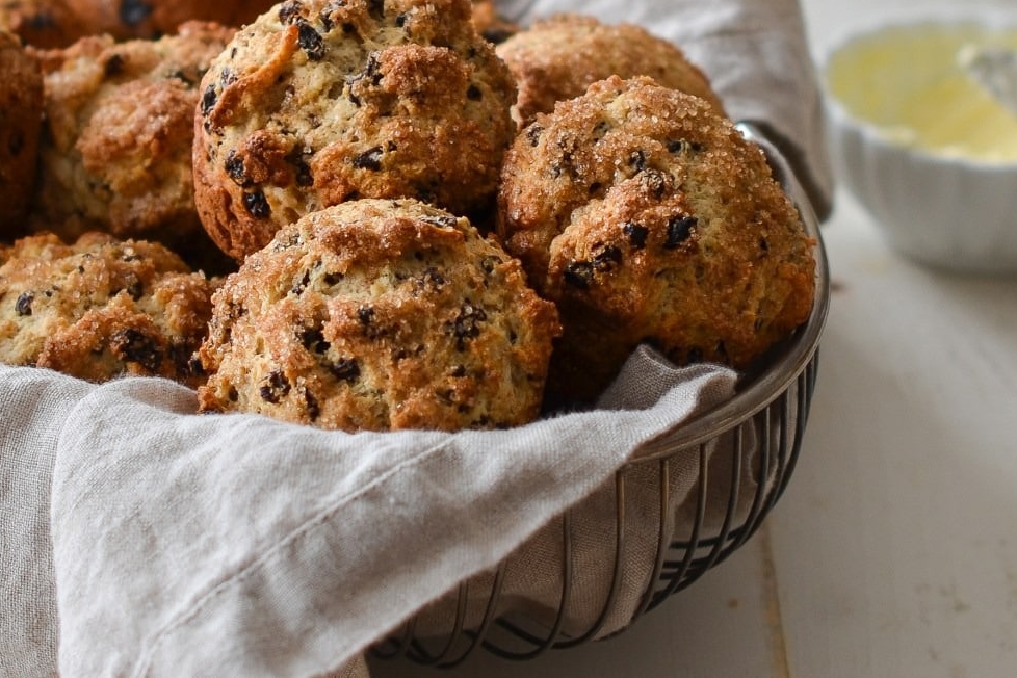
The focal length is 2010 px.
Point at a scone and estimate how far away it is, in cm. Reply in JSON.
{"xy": [381, 324], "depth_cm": 40.0}
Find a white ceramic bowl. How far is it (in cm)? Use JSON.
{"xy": [948, 180], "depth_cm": 59.6}
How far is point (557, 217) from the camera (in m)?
0.427
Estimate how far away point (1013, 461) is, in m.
0.537
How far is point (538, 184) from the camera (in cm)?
42.8
